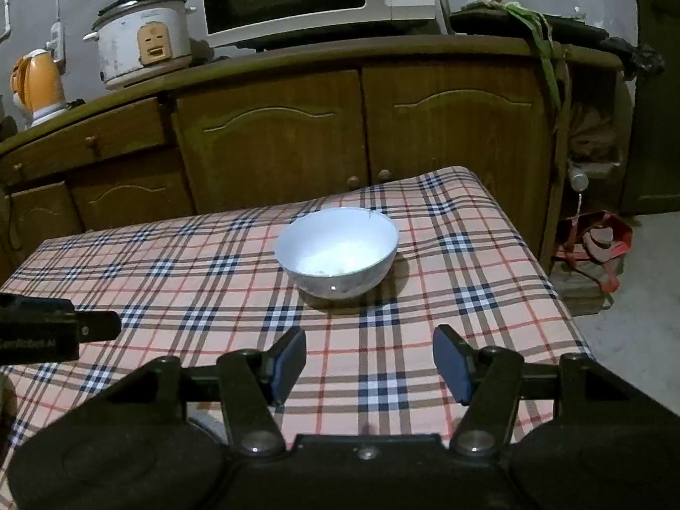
<question>Can the hand, opened 280 mm, get around the small white bowl?</question>
<answer>yep</answer>
<question>For the log: distance between the small white bowl at (336, 252) and the rice cooker at (141, 33) in mm?</question>
<answer>777 mm</answer>
<question>Order the rice cooker and the small white bowl by distance to the camera: which is closest?</question>
<answer>the small white bowl</answer>
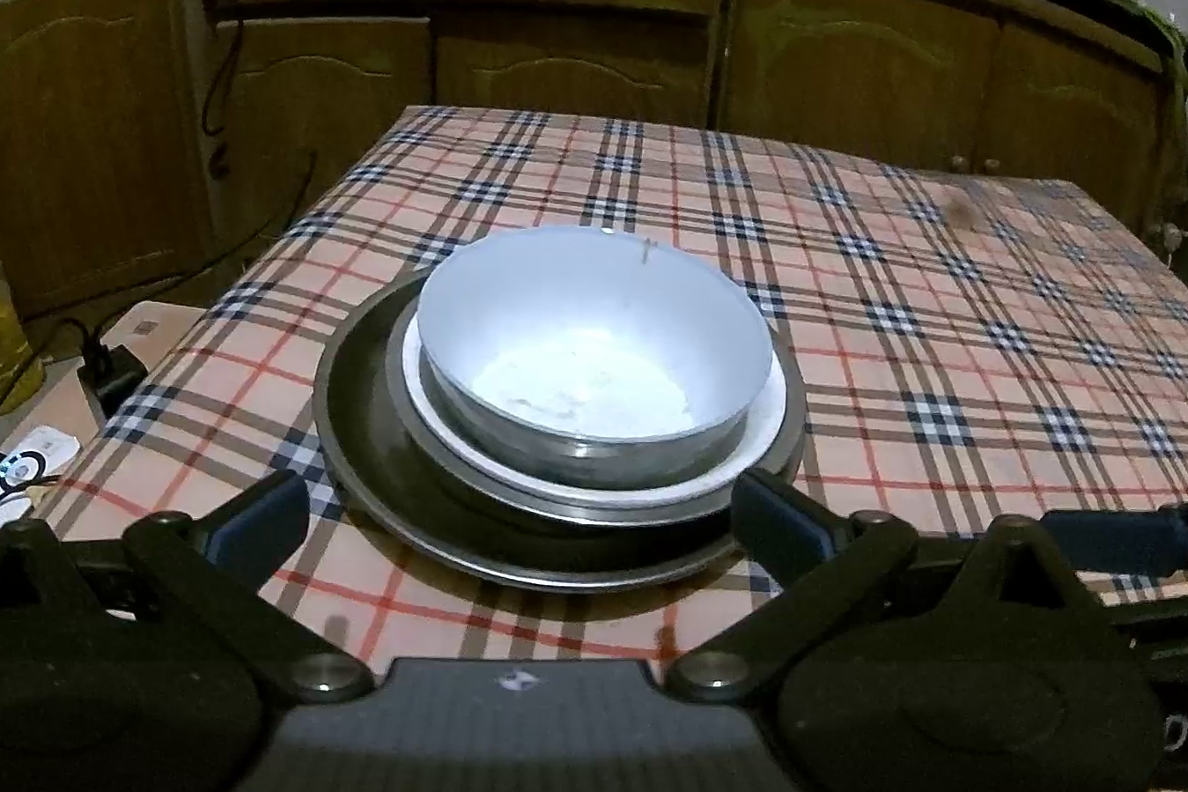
<question>Can the hand, opened 300 mm, get around the white bowl at (601, 358)?</question>
<answer>yep</answer>
